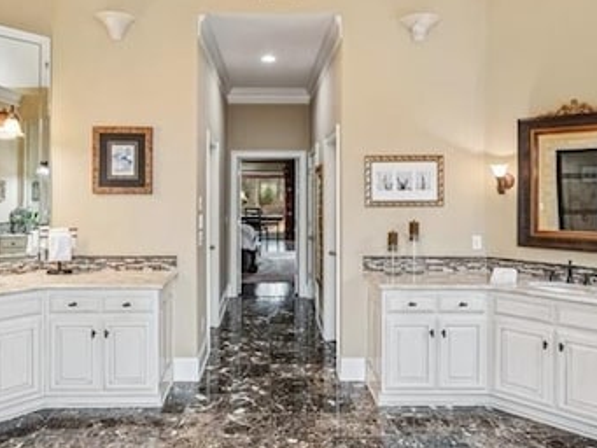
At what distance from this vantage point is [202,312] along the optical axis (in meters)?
4.84

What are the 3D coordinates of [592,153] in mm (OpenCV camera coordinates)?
(2193, -539, 3946)

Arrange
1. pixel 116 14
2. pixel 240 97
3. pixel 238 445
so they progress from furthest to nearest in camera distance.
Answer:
1. pixel 240 97
2. pixel 116 14
3. pixel 238 445

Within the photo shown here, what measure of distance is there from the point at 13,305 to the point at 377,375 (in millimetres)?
2741

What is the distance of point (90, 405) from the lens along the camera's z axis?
3.79 m

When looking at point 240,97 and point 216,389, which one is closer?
point 216,389

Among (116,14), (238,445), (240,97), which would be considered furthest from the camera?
(240,97)

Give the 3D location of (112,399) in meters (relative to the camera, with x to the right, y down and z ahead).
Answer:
(-1.38, 1.29, 3.81)

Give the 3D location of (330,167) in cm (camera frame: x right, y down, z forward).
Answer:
(31, -59, 524)

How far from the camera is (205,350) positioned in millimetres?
4943

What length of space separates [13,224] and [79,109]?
3.54 ft

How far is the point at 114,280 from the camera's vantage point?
385 cm

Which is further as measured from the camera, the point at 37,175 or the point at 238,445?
the point at 37,175

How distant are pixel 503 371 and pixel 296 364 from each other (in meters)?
1.80

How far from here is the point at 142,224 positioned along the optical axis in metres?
4.30

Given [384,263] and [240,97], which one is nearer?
[384,263]

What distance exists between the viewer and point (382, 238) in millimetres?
4450

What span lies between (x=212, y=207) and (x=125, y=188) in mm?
1564

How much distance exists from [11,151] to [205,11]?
1951 mm

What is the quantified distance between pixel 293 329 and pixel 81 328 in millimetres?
2808

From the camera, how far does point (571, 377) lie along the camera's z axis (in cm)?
357

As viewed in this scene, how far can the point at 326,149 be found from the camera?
17.6 ft

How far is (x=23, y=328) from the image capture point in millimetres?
3589
